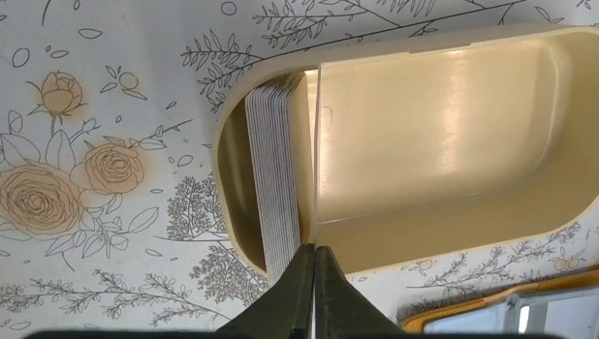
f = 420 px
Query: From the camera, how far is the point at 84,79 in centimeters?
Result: ~19.1 cm
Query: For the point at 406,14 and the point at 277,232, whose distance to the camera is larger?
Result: the point at 406,14
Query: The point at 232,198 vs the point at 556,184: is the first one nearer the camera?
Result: yes
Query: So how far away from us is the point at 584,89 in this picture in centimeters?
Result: ~20.3 cm
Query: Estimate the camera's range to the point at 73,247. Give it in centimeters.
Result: ~22.1 cm
